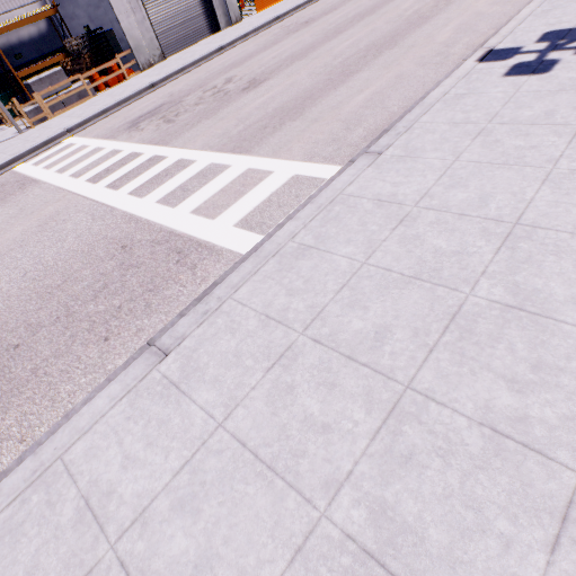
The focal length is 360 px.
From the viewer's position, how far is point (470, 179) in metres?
5.38

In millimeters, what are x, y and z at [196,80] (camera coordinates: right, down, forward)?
(-4339, -9676, 16930)

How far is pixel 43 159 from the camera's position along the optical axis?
14.2 meters

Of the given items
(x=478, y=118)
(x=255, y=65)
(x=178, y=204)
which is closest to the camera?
(x=478, y=118)

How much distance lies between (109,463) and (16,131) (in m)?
23.2

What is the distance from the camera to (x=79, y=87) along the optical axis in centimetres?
1967

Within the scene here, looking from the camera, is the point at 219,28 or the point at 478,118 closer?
the point at 478,118

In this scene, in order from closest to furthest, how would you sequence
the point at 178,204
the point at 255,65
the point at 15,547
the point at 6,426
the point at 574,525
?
1. the point at 574,525
2. the point at 15,547
3. the point at 6,426
4. the point at 178,204
5. the point at 255,65

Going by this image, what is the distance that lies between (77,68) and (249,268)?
2449 centimetres

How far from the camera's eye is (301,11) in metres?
23.0

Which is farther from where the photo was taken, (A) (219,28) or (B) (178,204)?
(A) (219,28)

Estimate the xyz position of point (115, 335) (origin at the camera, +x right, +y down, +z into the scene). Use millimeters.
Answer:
(-2603, 716, 5230)

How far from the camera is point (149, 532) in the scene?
9.48ft

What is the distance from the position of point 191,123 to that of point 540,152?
1027 cm

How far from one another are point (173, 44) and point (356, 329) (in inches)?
1034

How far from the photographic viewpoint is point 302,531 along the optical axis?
2.67 meters

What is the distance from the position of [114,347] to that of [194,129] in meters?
8.87

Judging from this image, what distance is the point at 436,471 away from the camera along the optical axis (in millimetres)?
2774

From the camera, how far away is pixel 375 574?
2.41m

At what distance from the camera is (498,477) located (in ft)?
8.75

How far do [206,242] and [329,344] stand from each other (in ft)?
11.5

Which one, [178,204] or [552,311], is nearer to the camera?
[552,311]

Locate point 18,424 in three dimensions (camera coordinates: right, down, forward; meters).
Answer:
(-3.52, 1.78, 4.42)
